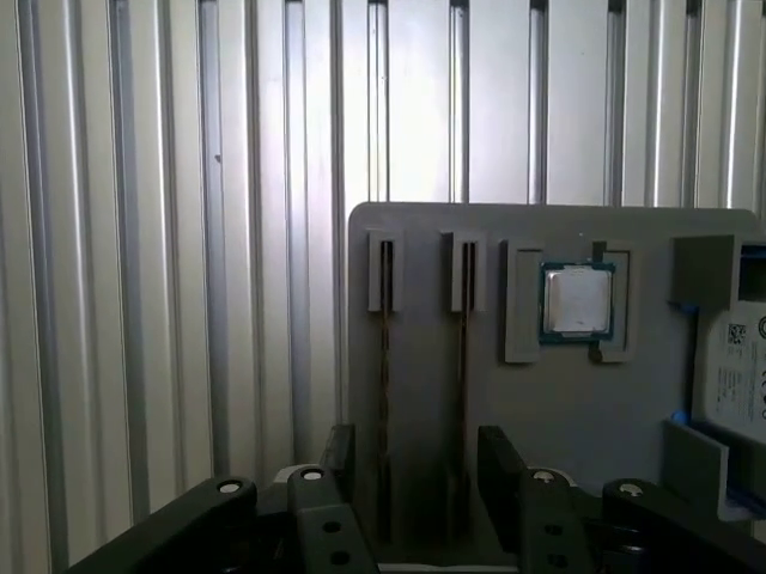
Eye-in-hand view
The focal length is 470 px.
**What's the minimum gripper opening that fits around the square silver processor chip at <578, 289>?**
1.3 inches.

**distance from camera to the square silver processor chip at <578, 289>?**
8.6 inches.

